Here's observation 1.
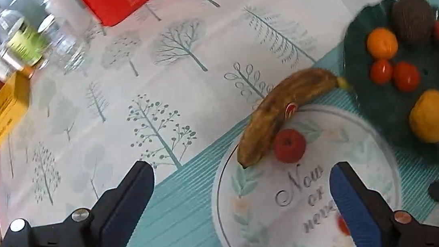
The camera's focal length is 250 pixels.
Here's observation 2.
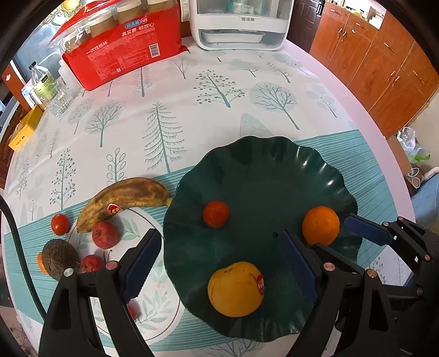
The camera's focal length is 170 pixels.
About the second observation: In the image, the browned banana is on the left.
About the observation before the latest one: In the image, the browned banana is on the right.
